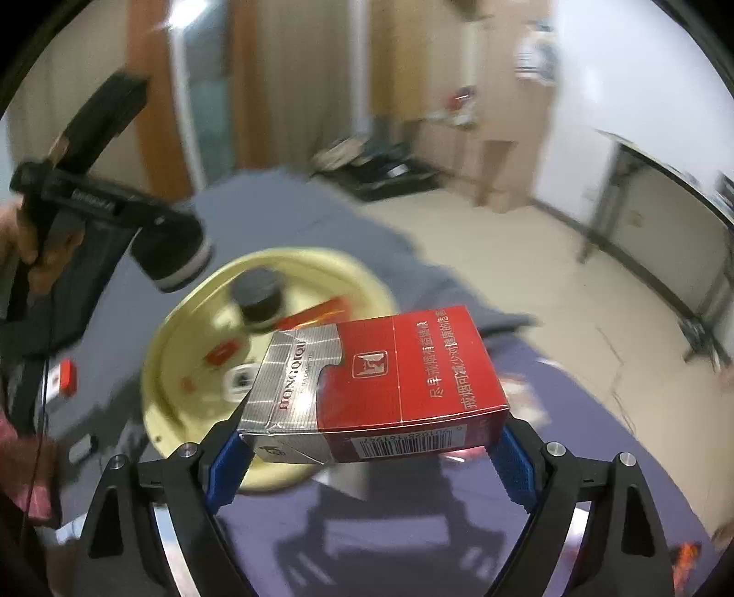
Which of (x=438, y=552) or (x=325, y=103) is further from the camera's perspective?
(x=325, y=103)

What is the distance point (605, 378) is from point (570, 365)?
0.589 feet

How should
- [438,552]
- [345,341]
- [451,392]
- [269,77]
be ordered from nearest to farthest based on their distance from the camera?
[451,392] → [345,341] → [438,552] → [269,77]

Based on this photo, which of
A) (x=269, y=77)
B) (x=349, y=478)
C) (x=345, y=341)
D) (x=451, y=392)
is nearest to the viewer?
(x=451, y=392)

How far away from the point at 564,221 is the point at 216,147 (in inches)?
103.58

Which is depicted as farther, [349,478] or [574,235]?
[574,235]

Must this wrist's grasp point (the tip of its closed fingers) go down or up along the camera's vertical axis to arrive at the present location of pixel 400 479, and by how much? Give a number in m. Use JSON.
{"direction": "down", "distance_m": 0.100}

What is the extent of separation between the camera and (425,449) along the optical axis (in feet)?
0.277

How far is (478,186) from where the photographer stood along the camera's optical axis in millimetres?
1578

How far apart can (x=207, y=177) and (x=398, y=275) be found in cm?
225.4

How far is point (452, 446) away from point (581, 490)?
4.6 cm

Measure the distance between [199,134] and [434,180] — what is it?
1797 millimetres

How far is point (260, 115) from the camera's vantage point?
1530 millimetres

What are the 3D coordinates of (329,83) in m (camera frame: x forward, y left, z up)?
(1.583, 0.264, 1.677)

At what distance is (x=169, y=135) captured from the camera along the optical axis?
1355 mm

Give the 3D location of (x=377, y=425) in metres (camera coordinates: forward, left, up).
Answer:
(0.078, -0.003, -0.032)

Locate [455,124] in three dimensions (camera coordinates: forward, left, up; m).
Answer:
(1.458, -0.568, 1.192)

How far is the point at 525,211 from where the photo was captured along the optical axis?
5.326ft

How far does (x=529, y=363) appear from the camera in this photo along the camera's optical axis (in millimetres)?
262

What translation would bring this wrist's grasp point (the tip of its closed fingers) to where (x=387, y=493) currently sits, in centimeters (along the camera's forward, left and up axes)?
(6.9, -1.7, -10.9)

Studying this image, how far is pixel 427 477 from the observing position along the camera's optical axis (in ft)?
0.673

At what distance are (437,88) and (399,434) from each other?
213.1 centimetres

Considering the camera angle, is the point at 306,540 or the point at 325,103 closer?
the point at 306,540

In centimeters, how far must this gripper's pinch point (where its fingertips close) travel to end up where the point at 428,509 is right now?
13.9

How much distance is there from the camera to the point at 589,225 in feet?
4.573

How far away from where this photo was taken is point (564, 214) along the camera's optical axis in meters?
1.527

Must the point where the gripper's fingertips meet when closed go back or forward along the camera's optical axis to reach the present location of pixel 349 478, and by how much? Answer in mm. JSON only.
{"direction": "forward", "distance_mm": 81}
